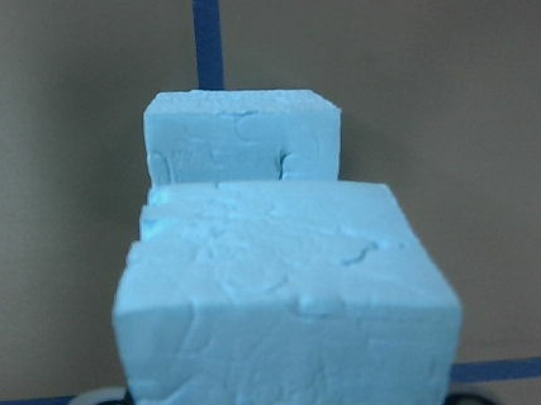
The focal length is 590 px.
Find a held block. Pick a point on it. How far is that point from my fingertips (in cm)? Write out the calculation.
Where the fingertips would meet: at (270, 353), depth ≈ 16.0 cm
Held block: at (288, 324), depth ≈ 10.4 cm
Ahead = object depth - fingertip depth = 10.4 - 16.0 = -5.6 cm
Right of the fingertips ≈ -0.1 cm
Down from the fingertips ≈ -2.5 cm
Straight-line distance = √(ahead² + right² + down²) = √((-5.6)² + (-0.1)² + (-2.5)²) = 6.1 cm
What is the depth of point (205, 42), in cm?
22.4
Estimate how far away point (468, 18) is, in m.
0.223
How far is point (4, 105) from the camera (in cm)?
22.7
